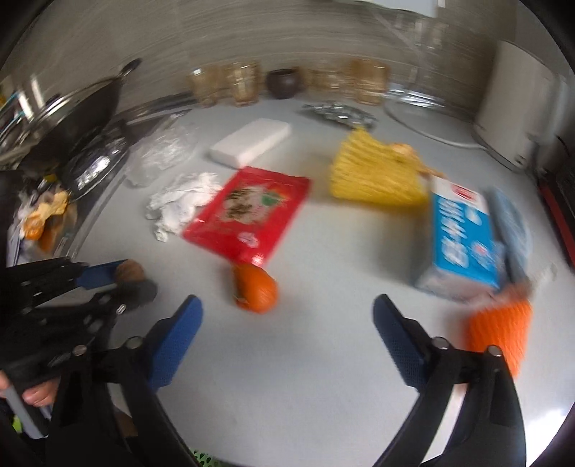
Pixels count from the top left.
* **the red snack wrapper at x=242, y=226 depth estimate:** 19.6 centimeters
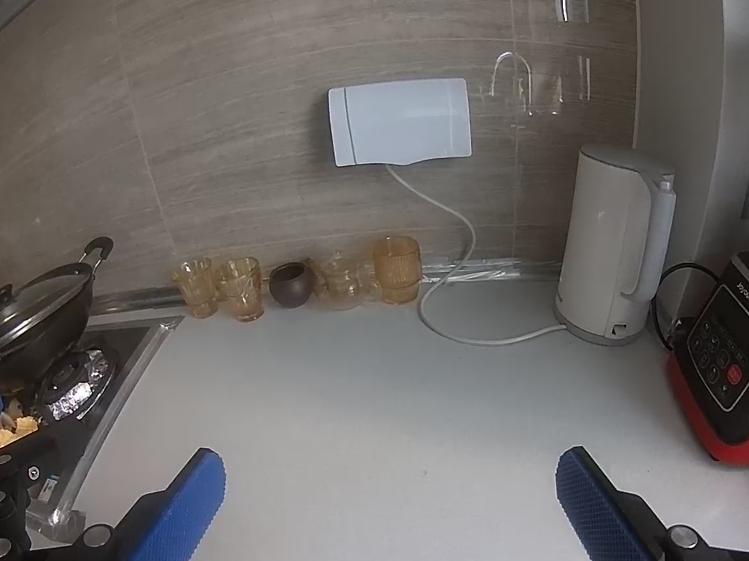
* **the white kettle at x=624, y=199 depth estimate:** 38.7 centimeters
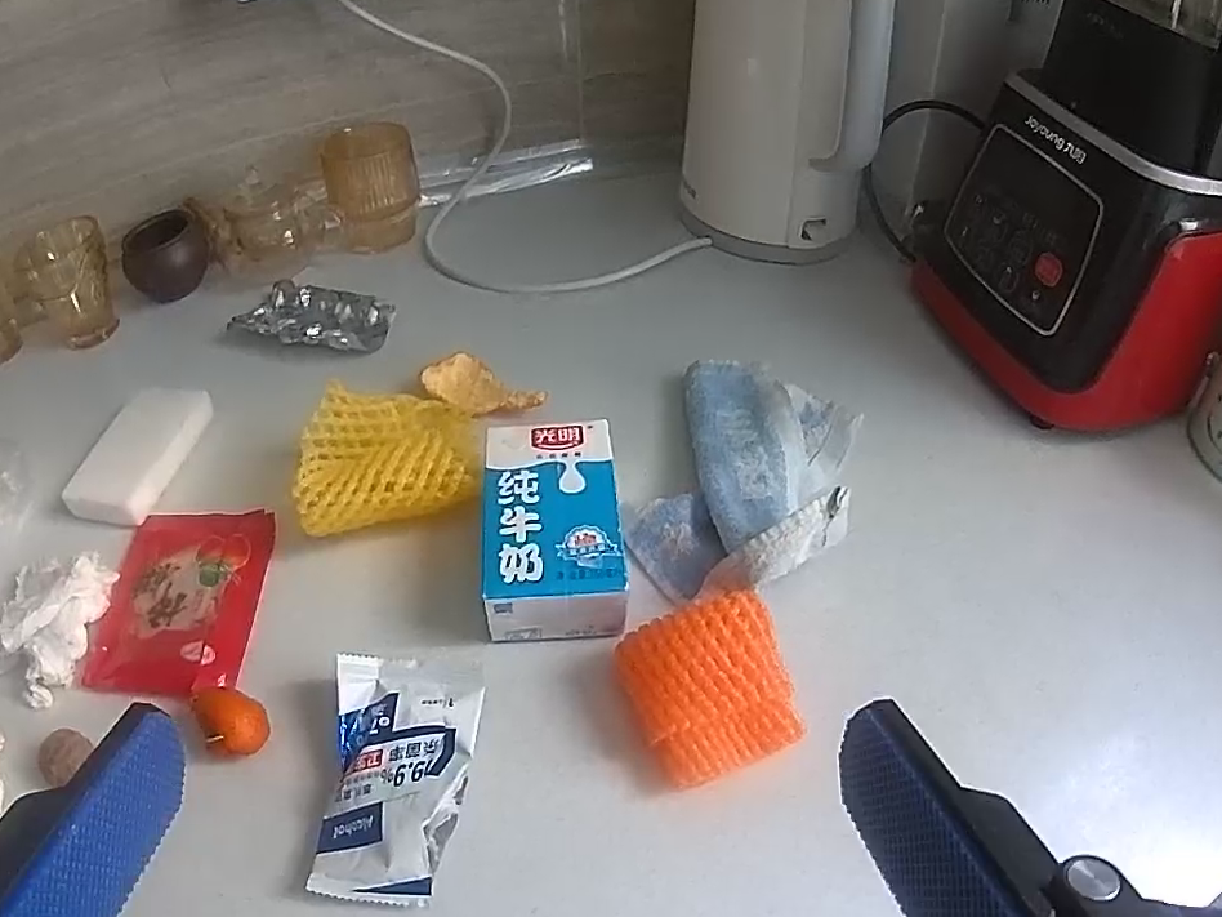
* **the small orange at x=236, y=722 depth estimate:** 32.5 centimeters
